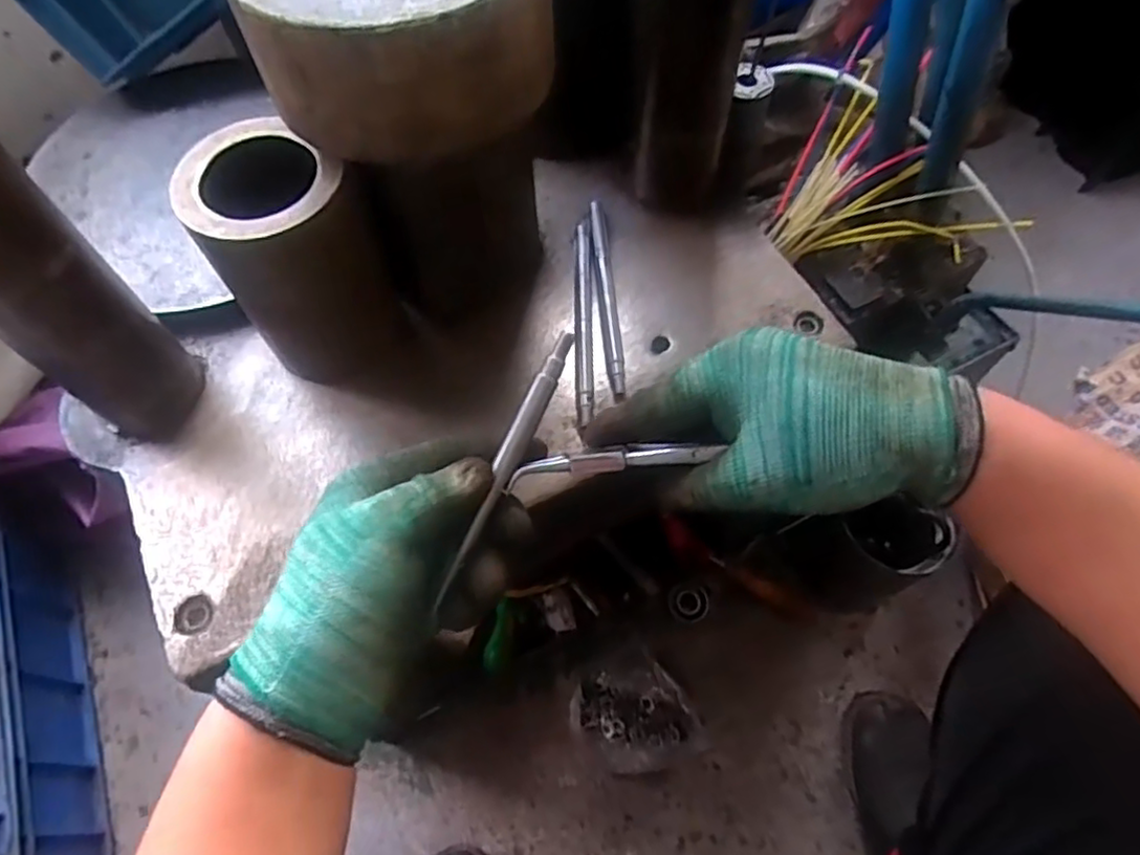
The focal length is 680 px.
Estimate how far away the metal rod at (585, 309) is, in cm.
46.6
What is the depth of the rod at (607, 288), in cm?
47.5
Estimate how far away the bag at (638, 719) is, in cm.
73.3
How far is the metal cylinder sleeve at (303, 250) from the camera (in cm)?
40.7
